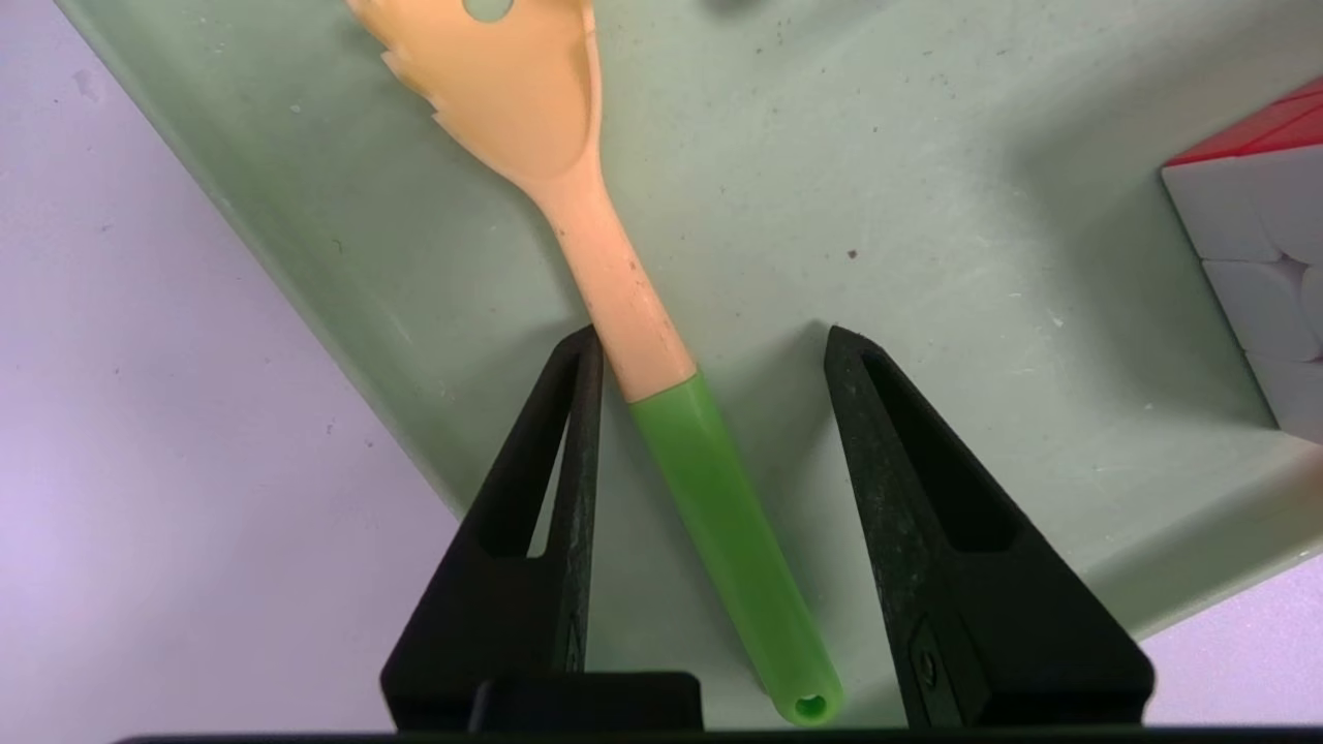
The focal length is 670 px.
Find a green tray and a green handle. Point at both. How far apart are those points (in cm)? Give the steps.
Green tray: pixel (884, 158), depth ≈ 11.4 cm
Green handle: pixel (677, 416), depth ≈ 11.9 cm
Offset in the image plane ≈ 5.7 cm
Depth offset = 11.9 − 11.4 = 0.5 cm
Distance = √(offset in the image plane² + depth offset²) = √(5.7² + 0.5²) = 5.7 cm
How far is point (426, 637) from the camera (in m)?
0.067
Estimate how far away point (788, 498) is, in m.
0.132
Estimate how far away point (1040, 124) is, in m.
0.111
